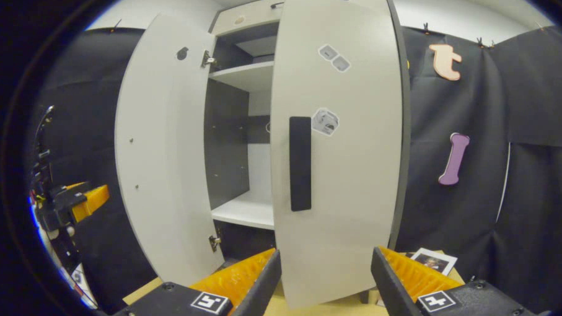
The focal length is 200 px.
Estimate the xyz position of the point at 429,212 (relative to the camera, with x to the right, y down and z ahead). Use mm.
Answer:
(739, 305, 760)

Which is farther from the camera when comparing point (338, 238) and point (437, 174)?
point (437, 174)

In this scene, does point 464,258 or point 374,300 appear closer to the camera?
point 374,300

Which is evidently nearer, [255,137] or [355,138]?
[355,138]

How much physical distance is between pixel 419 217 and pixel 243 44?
117.1cm

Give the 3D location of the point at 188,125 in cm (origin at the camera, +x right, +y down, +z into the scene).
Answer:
(-23.7, -9.5, 45.8)

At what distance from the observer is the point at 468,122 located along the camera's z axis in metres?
0.625

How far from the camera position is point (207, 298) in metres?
0.063

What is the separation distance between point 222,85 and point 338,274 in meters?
0.665

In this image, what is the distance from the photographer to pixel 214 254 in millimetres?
537

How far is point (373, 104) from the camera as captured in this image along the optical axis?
322 mm

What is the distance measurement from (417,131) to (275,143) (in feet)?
2.621

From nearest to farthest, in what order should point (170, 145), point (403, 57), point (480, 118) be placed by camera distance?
point (403, 57)
point (170, 145)
point (480, 118)

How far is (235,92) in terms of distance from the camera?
0.641m

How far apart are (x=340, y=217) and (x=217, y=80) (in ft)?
1.760

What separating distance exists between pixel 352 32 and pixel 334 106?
0.194 meters

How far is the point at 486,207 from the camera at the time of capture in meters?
0.574

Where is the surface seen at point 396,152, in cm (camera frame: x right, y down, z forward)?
(22.2, -1.6, 33.8)

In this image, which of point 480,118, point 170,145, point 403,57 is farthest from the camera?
point 480,118

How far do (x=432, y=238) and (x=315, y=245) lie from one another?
915 millimetres

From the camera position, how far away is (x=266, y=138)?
0.743 m

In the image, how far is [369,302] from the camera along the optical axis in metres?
0.436

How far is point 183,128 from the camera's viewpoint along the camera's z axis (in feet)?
1.446
